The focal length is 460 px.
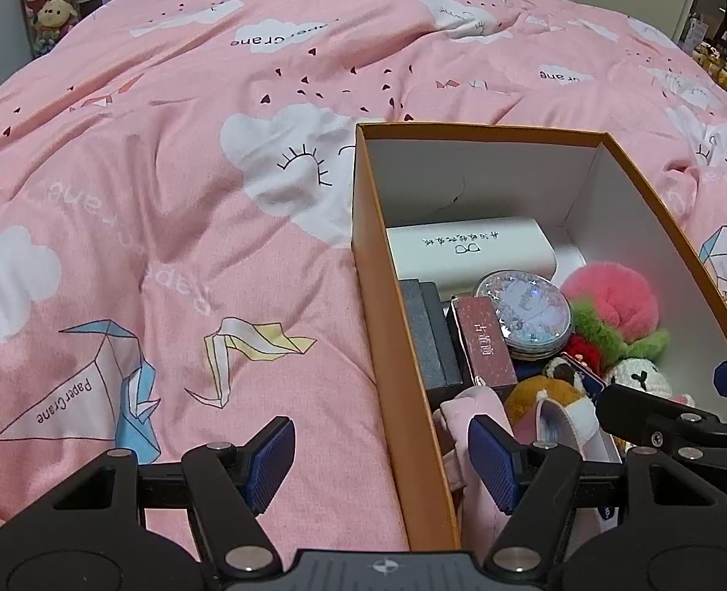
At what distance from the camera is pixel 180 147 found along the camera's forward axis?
37.6 cm

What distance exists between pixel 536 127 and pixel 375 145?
0.129 m

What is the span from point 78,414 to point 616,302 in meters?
0.361

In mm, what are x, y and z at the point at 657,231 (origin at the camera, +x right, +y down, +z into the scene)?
(219, -51, 288)

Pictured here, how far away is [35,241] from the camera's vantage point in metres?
0.249

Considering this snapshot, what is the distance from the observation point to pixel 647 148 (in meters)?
0.389

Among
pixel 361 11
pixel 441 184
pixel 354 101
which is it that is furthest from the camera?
pixel 361 11

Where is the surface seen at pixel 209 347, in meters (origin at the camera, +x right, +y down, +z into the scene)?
(-0.110, 0.036, 0.311)

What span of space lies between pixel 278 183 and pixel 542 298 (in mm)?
251

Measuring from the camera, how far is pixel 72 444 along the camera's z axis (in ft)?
0.720

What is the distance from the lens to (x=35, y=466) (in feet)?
0.648

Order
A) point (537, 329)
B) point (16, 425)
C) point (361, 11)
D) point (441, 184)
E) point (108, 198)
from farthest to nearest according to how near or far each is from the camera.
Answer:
point (361, 11) > point (441, 184) > point (108, 198) > point (537, 329) > point (16, 425)

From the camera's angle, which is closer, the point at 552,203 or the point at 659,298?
the point at 659,298

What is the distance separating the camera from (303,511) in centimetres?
24.5

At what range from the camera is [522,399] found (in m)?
0.256

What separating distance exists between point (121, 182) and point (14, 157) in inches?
7.46

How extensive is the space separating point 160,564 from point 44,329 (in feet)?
0.779

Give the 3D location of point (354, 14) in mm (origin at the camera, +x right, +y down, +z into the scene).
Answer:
(-19, -459, 645)

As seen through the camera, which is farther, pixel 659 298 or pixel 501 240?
pixel 501 240

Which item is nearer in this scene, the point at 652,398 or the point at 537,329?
the point at 652,398

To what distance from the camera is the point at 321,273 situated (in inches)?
14.35

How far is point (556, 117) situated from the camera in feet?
1.470

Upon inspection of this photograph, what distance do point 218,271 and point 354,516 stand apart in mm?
215
